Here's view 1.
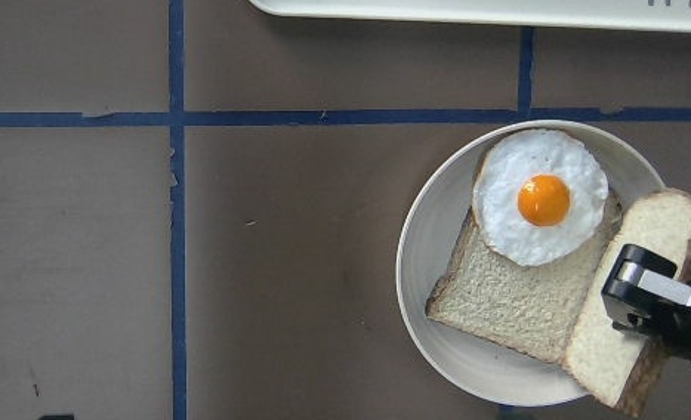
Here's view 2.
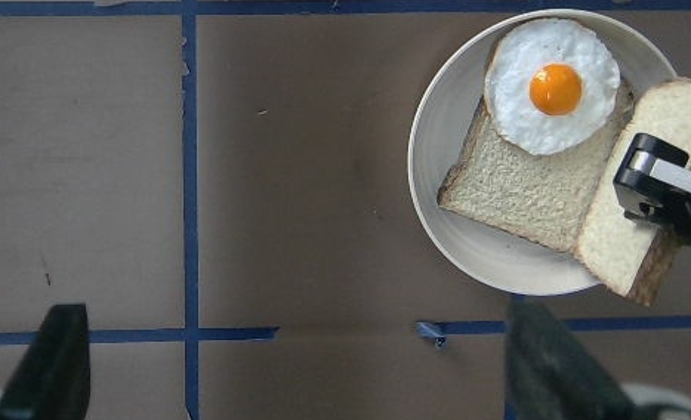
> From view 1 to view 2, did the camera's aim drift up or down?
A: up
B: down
B
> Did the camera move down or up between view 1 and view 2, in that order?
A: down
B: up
A
